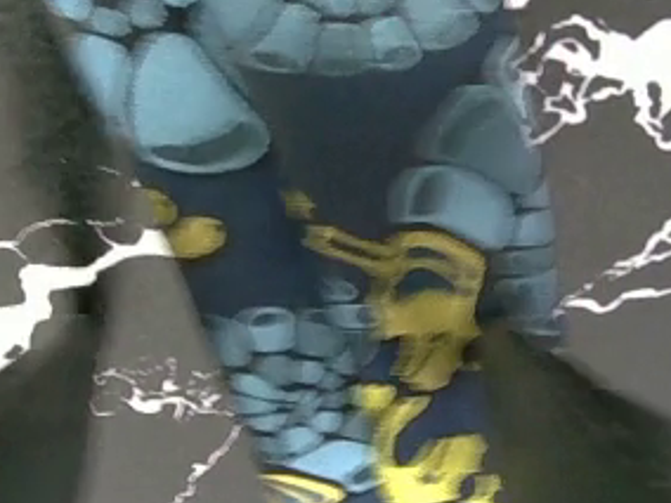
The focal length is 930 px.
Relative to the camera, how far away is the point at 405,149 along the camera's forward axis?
0.397ft

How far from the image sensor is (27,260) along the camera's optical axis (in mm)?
139

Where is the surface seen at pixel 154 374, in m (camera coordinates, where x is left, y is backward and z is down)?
(0.031, -0.158, 0.021)

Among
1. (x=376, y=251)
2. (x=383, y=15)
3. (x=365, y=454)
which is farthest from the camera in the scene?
(x=365, y=454)

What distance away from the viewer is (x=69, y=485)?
0.13 metres

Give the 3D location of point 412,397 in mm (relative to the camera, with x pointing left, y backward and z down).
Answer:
(-12, -149, 23)

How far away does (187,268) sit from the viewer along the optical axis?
0.440 feet

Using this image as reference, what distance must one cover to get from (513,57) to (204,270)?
0.172ft

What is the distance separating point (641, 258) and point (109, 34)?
89 millimetres

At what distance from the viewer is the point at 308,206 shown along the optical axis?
12.6 cm

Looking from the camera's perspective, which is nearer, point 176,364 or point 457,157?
point 457,157

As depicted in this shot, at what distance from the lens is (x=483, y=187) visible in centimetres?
12.6

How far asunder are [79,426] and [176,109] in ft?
0.17

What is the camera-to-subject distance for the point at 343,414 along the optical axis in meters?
0.15

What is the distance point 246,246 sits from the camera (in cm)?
13.0

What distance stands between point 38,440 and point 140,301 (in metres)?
0.04

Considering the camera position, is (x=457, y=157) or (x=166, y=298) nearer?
(x=457, y=157)

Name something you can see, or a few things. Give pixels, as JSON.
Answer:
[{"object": "tie", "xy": [357, 107]}]
